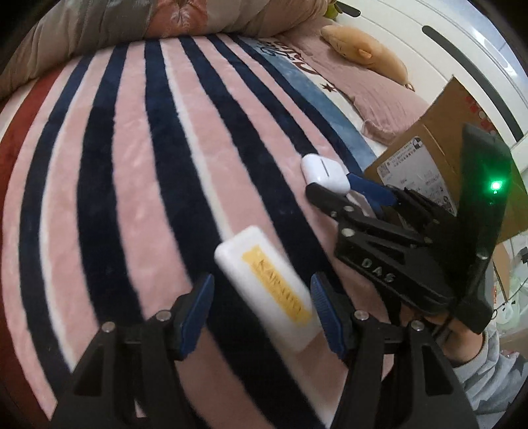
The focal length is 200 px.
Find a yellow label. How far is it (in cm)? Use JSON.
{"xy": [255, 258], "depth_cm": 12.0}
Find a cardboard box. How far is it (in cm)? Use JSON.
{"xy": [422, 160], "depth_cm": 15.2}
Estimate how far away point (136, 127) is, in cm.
14.1
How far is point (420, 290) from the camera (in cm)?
7.8
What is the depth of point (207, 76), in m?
0.213
